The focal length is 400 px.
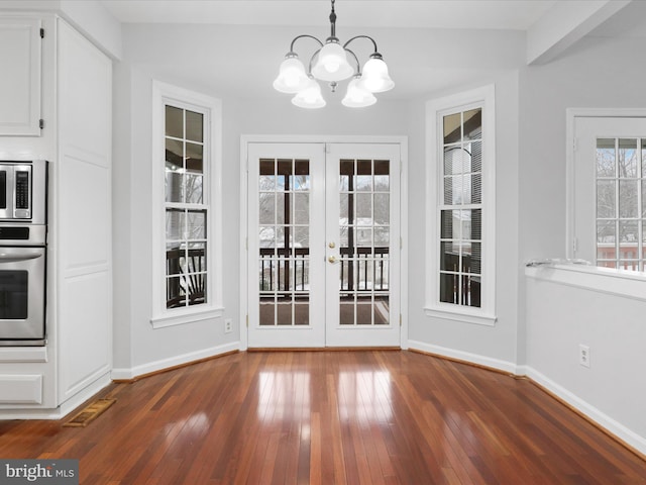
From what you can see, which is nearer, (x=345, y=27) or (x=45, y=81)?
(x=45, y=81)

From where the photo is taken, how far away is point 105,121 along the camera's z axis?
3.25 m

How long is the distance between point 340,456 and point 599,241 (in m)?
2.89

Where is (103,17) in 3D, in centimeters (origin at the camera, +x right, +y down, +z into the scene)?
(-170, -173, 313)

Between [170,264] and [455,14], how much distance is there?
10.6 feet

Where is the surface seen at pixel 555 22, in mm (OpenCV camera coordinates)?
(1791, -1690, 3115)

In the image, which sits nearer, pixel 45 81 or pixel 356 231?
pixel 45 81

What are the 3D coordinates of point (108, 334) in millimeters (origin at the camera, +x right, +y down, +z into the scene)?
(-1744, 751, 3291)

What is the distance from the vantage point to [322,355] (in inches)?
159

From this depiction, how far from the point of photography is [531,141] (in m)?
3.45

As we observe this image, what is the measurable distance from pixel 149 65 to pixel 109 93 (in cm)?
41

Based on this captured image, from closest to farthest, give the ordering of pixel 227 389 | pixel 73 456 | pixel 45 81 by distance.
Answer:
pixel 73 456
pixel 45 81
pixel 227 389

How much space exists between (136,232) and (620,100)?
4.31 meters

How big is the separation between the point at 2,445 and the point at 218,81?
3121 mm

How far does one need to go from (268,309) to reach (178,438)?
6.28 ft

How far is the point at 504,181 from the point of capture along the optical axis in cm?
354

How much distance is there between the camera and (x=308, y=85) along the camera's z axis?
7.44ft

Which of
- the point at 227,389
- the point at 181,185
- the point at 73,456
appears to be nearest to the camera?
the point at 73,456

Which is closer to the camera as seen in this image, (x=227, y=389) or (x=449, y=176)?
(x=227, y=389)

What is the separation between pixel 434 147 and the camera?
404cm

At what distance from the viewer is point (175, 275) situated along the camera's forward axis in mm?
3752

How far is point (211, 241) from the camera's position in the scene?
13.2 ft

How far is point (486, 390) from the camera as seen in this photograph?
3129mm
